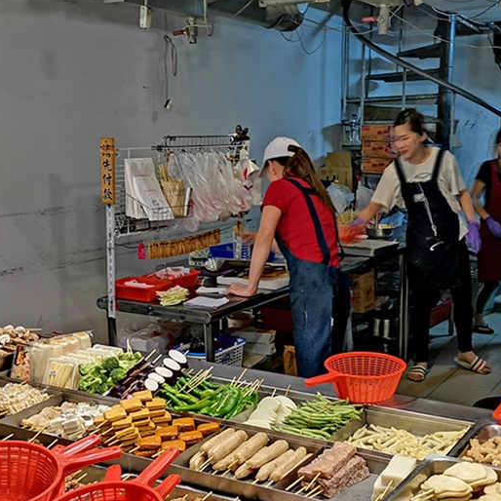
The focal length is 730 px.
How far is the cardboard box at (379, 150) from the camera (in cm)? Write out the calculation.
Edge pixels: (361, 151), (393, 151)
Actual span ≈ 34.9 cm
Span in the image = 393 - 361 = 32 px
Distance from the camera = focal length * actual span / span in the image = 730 * 34.9 / 32 = 796.2 cm
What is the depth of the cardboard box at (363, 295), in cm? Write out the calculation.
Edge pixels: (363, 272), (363, 314)
Actual span ≈ 33.8 cm
Span in the image = 314 - 272 = 42 px
Distance from the camera = focal length * actual span / span in the image = 730 * 33.8 / 42 = 587.5 cm
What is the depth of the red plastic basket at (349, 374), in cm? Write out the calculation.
Edge pixels: (305, 379), (395, 393)
Actual span ≈ 30.9 cm
Span in the image = sqrt((395 - 305)^2 + (393 - 379)^2) = 91 px
Distance from the camera = focal length * actual span / span in the image = 730 * 30.9 / 91 = 247.9 cm
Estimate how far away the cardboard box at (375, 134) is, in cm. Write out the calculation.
Edge pixels: (360, 133), (390, 132)
Actual span ≈ 31.7 cm
Span in the image = sqrt((390 - 360)^2 + (133 - 132)^2) = 30 px
Distance from the camera = focal length * actual span / span in the image = 730 * 31.7 / 30 = 771.4 cm
